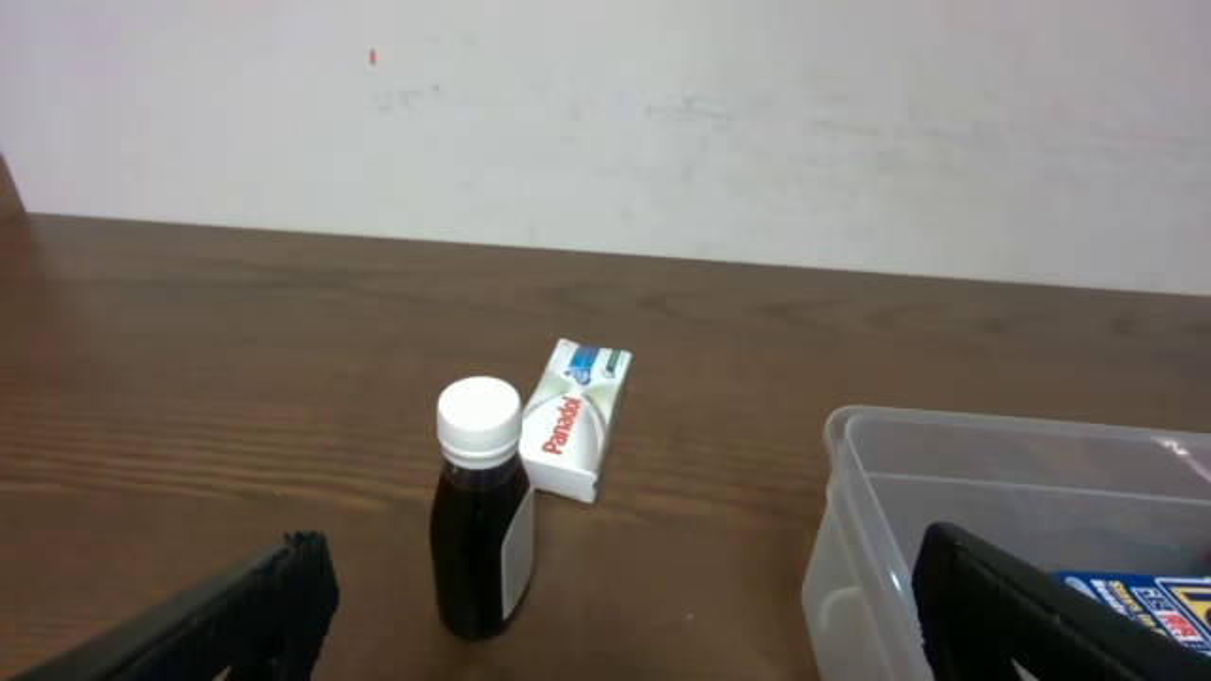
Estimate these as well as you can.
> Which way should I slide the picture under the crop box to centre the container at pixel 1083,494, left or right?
Left
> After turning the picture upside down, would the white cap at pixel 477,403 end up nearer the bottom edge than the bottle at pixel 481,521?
Yes
